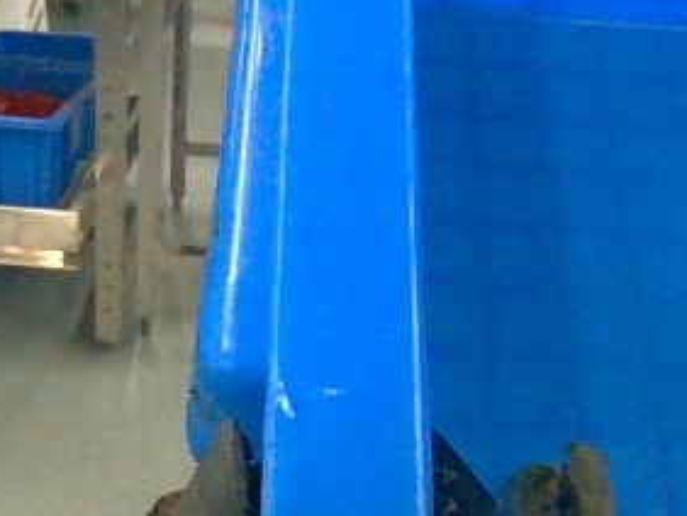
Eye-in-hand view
### What is the depth value of the spot at pixel (581, 300) (inches)? Round it. Say it as you would aloud.
eleven inches

### What is the depth value of the spot at pixel (595, 495) (inches)? Round it. Say it as you would aloud.
three inches

### What is the depth value of the spot at pixel (8, 147) (inches)? Round it. Say it as you would aloud.
sixty-three inches

